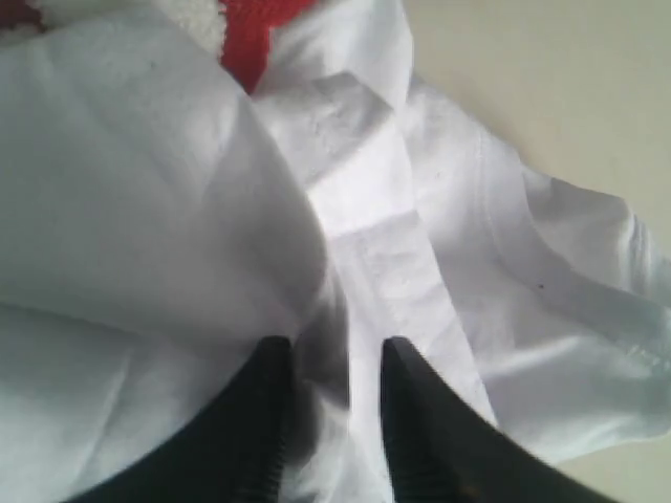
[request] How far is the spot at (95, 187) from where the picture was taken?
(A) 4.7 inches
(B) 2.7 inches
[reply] A
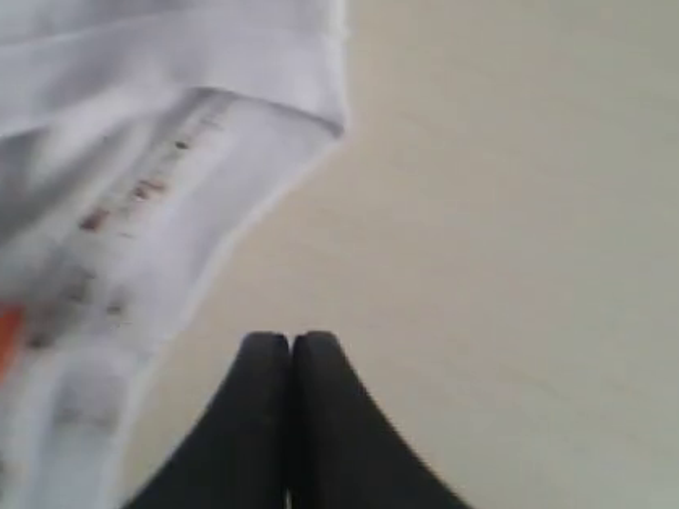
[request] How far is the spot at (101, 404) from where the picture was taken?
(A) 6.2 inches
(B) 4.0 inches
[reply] A
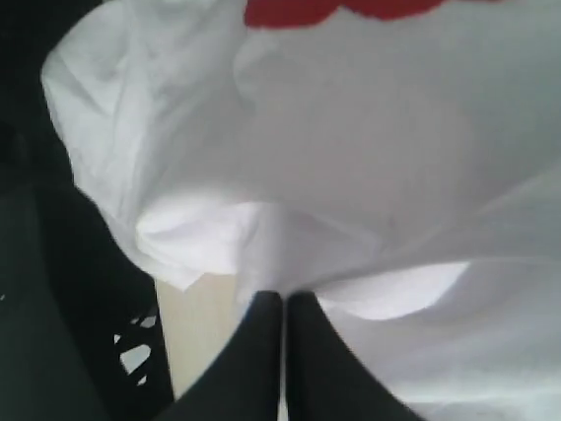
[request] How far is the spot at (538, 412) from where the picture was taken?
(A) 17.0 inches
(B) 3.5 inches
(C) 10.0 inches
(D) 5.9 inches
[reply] D
